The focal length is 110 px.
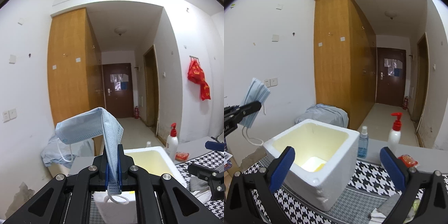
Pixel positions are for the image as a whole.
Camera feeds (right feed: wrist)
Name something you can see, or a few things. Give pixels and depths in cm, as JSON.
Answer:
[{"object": "white foam box", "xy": [354, 138], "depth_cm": 22.8}, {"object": "face mask", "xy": [256, 92], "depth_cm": 14.3}, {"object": "blue spray bottle", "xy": [363, 143], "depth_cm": 34.9}, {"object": "houndstooth cloth", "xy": [368, 174], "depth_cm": 29.0}, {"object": "white pump bottle", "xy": [395, 134], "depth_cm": 26.6}, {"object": "red packet", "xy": [407, 159], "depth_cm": 29.2}]

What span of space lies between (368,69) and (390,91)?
1622 millimetres

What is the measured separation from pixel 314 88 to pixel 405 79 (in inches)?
118.66

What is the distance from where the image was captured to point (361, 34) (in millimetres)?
1469

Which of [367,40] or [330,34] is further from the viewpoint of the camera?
[367,40]

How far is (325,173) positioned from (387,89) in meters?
3.709

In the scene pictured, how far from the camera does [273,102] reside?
100.9 cm

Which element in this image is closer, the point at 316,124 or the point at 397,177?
the point at 397,177

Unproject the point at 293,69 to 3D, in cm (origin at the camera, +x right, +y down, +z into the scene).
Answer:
(-53.0, -53.4, 116.8)

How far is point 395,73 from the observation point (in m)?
2.960

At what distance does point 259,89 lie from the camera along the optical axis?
0.146 metres

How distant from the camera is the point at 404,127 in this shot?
6.305 feet

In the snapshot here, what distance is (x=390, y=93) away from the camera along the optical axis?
10.679 feet

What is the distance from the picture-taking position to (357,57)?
140.6cm

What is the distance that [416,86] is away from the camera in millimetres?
2006

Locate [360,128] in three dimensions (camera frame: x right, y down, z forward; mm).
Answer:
(475, 324, 2021)

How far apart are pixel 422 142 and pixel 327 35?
2.184m

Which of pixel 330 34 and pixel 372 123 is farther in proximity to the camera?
pixel 372 123
